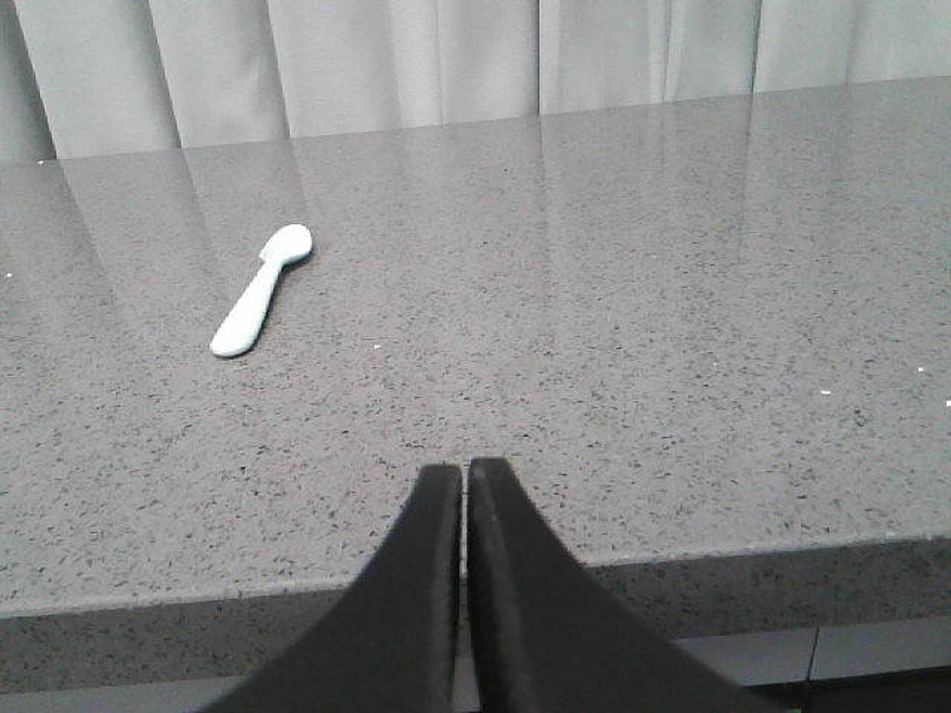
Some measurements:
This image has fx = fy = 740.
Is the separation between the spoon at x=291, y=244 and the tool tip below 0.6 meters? yes
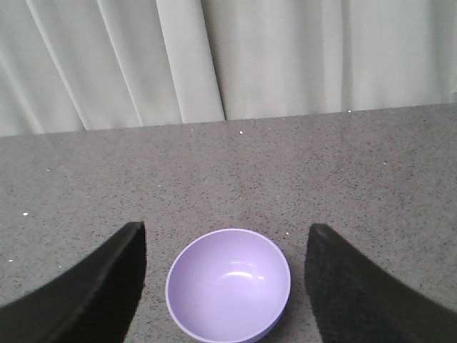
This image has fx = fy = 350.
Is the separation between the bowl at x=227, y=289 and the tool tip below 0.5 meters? yes
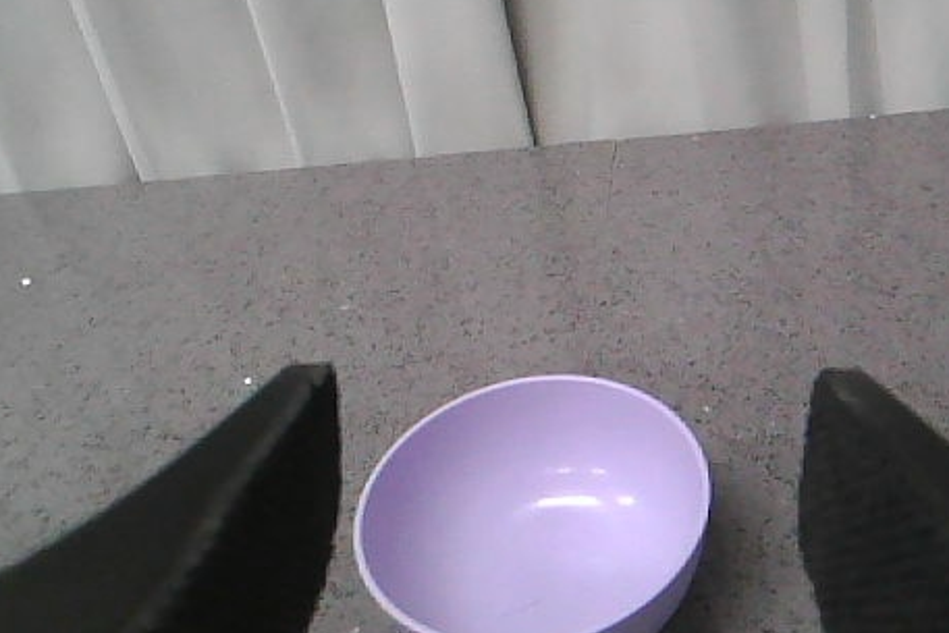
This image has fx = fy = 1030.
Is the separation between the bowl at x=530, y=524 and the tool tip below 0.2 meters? no
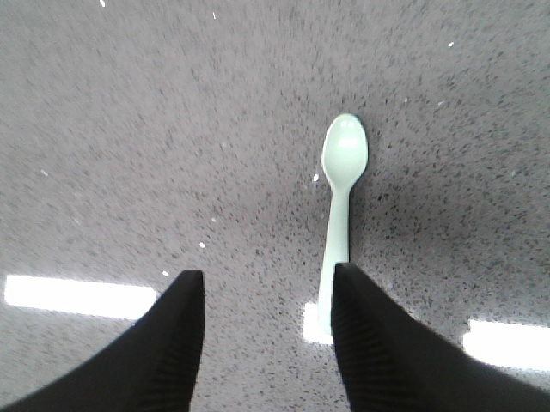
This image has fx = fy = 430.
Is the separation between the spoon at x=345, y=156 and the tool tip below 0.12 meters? no
